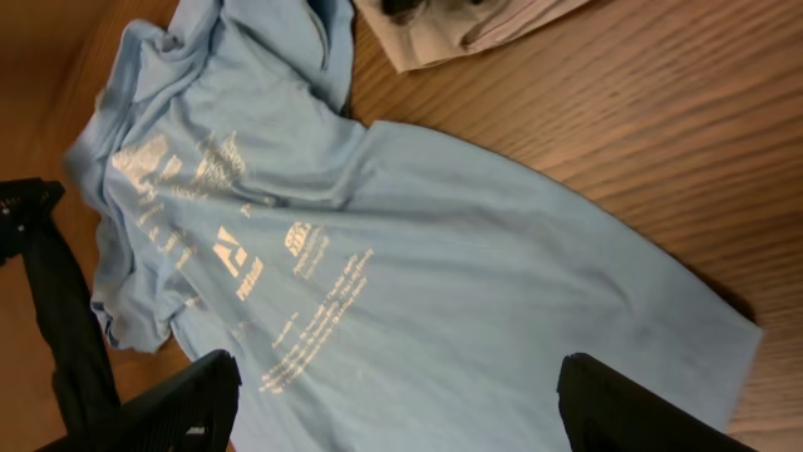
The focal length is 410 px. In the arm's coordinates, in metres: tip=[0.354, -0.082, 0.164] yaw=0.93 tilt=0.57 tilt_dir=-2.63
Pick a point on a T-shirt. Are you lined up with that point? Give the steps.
T-shirt: pixel (399, 274)
Going straight down, the gripper lands at: (548, 233)
Offset right in the picture ≈ -0.103 m
Offset up in the picture ≈ -0.044 m
Picture right, in the arm's axes = (cos(yaw), sin(yaw)) = (cos(0.93), sin(0.93)) = (0.598, 0.802)
Picture up, in the arm's axes = (-sin(yaw), cos(yaw)) = (-0.802, 0.598)
Move = offset right · picture right + offset up · picture up = -0.103 · (0.598, 0.802) + (-0.044) · (-0.802, 0.598) = (-0.026, -0.109) m
Target = tip + move = (0.354, -0.082) + (-0.026, -0.109) = (0.328, -0.191) m
Distance to move = √((-0.026)² + (-0.109)²) = 0.112 m
Lined up (within 0.02 m)? 0.112 ≥ 0.02, so no
